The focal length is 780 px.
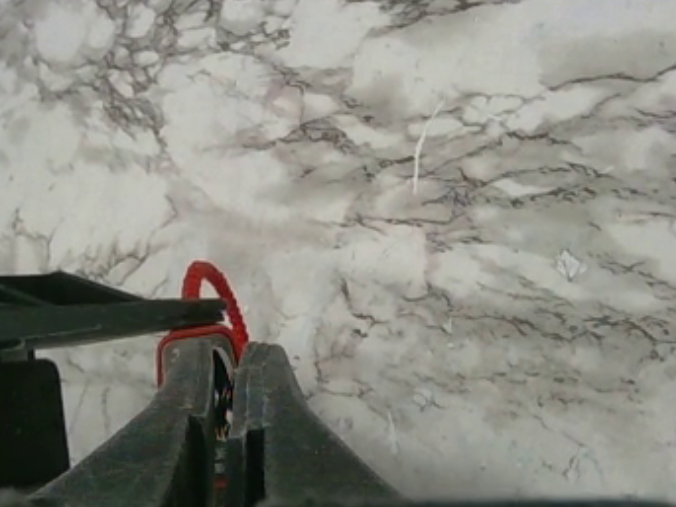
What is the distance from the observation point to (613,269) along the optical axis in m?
0.259

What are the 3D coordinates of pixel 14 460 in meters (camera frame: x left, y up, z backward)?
(0.092, -0.059, -0.213)

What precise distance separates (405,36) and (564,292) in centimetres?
14.3

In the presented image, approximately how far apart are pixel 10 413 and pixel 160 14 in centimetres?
31.9

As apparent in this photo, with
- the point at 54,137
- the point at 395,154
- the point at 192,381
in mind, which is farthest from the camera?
the point at 54,137

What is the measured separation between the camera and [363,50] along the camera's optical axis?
0.359 m

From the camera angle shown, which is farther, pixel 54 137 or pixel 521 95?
pixel 54 137

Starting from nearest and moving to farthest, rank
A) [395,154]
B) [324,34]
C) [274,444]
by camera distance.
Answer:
1. [274,444]
2. [395,154]
3. [324,34]

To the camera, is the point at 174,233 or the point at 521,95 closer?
the point at 521,95

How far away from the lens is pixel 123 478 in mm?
81

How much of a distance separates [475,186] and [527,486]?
11.1cm

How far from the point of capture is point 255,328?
0.339 metres

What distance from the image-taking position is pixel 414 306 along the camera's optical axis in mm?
296

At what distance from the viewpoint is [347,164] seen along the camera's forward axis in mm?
340

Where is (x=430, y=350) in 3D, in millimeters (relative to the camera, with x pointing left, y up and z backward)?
(-33, -35, -286)

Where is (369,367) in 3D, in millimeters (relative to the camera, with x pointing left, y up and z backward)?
(-12, -44, -298)

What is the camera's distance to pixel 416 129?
0.325 metres

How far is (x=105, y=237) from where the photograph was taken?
425 mm

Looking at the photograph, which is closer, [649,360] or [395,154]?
[649,360]

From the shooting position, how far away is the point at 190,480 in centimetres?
8.5

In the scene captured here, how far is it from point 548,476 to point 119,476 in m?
0.194

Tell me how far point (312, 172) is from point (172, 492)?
0.280 m

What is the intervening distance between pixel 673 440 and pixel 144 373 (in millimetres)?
235
